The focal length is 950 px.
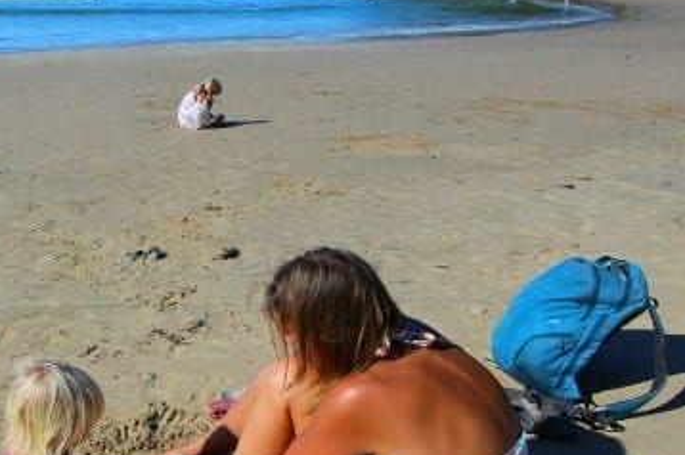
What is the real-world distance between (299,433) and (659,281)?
3375 mm

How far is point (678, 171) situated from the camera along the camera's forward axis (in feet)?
26.1

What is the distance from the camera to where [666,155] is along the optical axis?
856 cm

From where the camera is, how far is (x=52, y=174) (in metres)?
7.46

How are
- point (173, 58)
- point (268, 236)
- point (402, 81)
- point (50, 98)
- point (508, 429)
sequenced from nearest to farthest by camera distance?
point (508, 429), point (268, 236), point (50, 98), point (402, 81), point (173, 58)

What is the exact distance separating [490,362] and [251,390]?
1.51m

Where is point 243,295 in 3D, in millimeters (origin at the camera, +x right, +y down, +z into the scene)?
(-525, 360, 5005)

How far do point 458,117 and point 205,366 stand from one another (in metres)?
6.94

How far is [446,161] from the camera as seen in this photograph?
27.1ft

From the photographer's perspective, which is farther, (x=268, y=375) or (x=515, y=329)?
(x=515, y=329)

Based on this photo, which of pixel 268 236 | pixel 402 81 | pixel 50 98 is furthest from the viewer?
pixel 402 81

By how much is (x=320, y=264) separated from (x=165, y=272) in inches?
120

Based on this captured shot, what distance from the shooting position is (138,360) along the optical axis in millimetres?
4167

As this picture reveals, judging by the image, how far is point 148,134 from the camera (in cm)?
944

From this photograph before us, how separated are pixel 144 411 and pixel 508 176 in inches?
182

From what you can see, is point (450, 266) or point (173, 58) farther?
point (173, 58)

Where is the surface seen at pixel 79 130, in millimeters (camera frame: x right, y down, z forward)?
(-2689, -995, 9475)

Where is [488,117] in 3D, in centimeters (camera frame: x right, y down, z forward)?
(154, -118, 1062)

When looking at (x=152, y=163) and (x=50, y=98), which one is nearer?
(x=152, y=163)

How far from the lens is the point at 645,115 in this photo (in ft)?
35.4

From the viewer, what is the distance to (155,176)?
7.57m

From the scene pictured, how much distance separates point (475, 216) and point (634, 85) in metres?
7.73

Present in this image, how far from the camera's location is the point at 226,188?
7273 millimetres
